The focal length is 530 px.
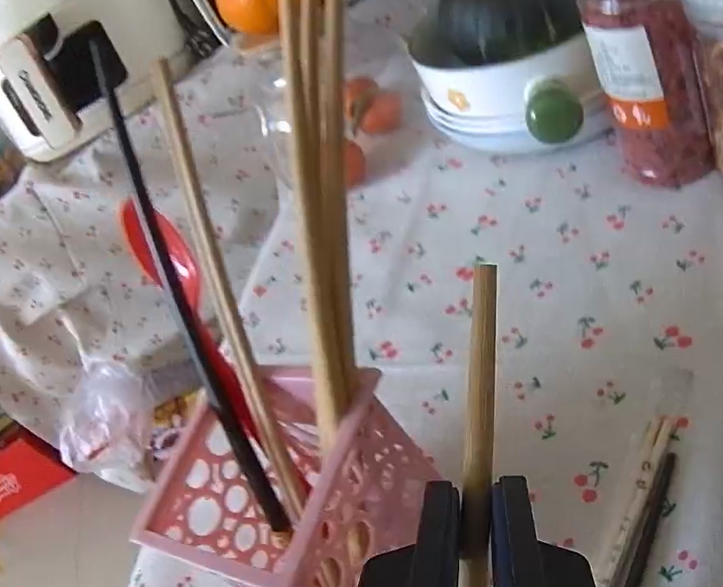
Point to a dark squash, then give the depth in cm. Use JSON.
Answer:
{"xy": [508, 2], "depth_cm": 35.7}

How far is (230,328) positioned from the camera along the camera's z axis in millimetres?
222

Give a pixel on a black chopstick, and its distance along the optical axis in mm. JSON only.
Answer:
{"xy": [170, 278], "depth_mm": 223}

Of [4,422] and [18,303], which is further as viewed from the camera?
[4,422]

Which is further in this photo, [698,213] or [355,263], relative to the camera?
[355,263]

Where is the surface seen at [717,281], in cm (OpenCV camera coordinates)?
(16.7, -0.7, 27.0)

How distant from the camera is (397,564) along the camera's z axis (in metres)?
0.09

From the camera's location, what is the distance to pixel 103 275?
2.143 feet

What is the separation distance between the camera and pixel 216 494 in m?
0.23

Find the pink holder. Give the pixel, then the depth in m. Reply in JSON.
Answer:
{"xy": [335, 494], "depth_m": 0.184}

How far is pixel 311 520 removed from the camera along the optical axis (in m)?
0.17

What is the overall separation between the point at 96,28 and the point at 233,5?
9.16 inches

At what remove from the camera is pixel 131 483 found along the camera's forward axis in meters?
0.79

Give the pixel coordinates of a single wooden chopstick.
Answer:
(480, 391)

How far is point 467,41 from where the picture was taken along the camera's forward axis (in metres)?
0.38

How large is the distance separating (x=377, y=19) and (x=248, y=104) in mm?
202

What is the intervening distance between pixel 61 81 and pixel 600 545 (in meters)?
0.60

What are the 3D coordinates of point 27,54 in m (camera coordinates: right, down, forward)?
(-0.306, -0.211, 0.489)

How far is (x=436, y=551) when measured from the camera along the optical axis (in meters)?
0.09

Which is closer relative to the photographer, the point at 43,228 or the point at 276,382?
the point at 276,382

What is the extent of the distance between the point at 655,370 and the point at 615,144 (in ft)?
0.56
